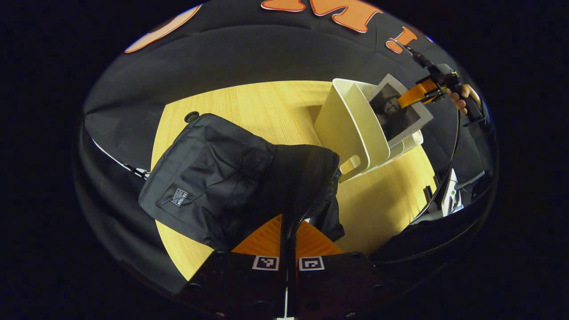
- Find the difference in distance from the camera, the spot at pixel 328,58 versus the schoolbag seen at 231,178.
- 0.106 m
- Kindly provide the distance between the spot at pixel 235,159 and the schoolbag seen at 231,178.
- 0.049 m
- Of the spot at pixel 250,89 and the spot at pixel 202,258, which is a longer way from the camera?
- the spot at pixel 250,89
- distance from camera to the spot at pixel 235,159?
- 0.313 m
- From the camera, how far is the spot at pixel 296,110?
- 0.482 m
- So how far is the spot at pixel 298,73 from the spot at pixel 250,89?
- 0.228 m
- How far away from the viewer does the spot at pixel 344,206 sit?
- 0.362 m
